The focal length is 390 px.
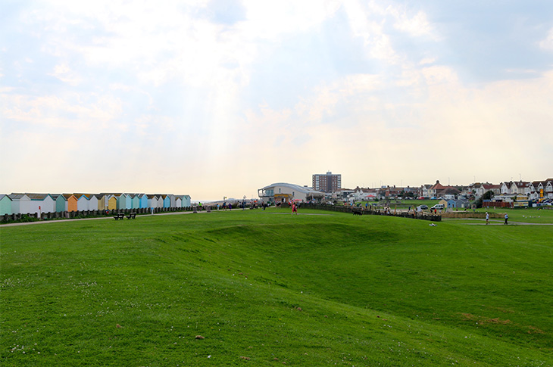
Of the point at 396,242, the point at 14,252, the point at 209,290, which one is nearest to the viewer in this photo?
the point at 209,290

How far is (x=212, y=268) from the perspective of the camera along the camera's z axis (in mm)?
22250

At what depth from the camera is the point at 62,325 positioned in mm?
11242

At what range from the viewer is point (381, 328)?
1562 centimetres

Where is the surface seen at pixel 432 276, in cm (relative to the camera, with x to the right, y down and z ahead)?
(1104, 661, 2747)

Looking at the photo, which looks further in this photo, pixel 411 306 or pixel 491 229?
pixel 491 229

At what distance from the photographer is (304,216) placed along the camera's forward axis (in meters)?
57.4

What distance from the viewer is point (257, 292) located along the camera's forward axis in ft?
56.4

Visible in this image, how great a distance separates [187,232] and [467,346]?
906 inches

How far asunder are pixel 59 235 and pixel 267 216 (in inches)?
1275

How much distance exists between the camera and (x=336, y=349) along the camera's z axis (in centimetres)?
1179

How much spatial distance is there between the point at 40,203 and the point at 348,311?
47.1m

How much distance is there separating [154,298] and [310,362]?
20.8 ft

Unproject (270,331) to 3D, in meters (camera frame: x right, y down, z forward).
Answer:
(-0.21, 4.75, 12.45)

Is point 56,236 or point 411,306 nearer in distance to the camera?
point 411,306

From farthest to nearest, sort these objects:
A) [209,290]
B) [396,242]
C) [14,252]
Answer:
[396,242], [14,252], [209,290]

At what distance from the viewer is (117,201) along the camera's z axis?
67.3 m

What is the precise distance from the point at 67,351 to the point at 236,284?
29.1 ft

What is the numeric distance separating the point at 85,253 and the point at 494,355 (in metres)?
19.3

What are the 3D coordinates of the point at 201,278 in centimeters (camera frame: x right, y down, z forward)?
(-343, 431, 1764)

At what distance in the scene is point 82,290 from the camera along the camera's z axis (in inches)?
561

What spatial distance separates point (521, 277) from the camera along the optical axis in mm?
26422

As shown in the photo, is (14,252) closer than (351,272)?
Yes
